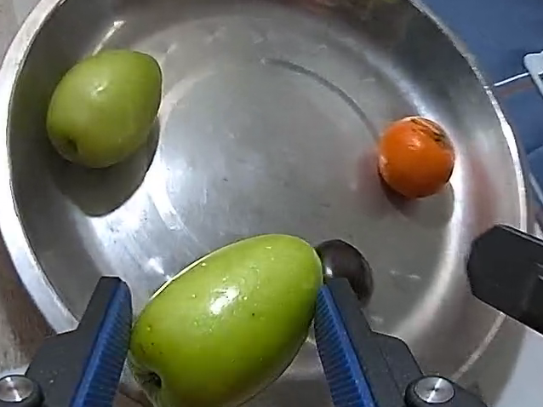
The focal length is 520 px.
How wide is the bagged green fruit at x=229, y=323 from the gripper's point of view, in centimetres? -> The bagged green fruit at x=229, y=323: about 3 centimetres.
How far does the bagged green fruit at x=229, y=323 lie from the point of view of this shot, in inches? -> 4 inches or so.
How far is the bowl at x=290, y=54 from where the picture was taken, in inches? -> The bowl at x=290, y=54 sits about 10 inches away.
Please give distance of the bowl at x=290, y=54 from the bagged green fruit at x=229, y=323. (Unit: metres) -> About 0.17 metres, straight-line.
